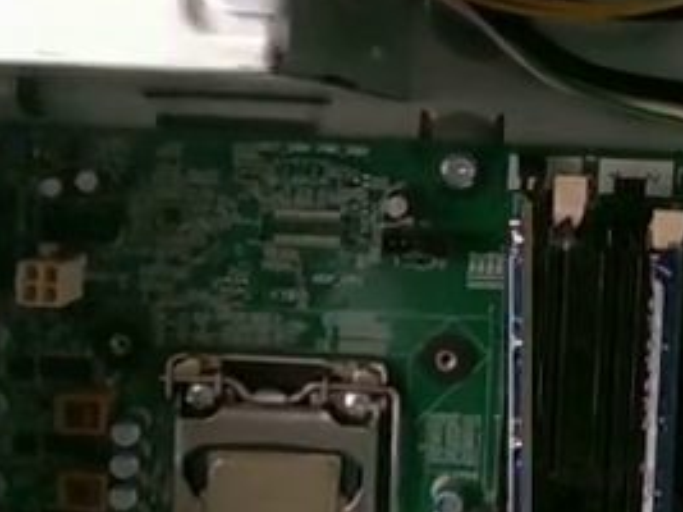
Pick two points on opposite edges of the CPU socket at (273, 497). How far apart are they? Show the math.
Physical span ≈ 4.8 cm
Edge pixels: (172, 497), (384, 497)
Apparent span = 384 - 172 = 212 px
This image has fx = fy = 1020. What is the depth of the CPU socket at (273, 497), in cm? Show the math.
Depth = focal length × physical span / apparent span = 1020 × 4.8 / 212 = 23.1 cm
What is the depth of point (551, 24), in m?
0.230
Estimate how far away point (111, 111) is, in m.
0.236
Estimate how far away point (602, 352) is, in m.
0.220
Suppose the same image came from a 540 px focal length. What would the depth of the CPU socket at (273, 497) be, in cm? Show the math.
Depth = focal length × physical span / apparent span = 540 × 4.8 / 212 = 12.2 cm
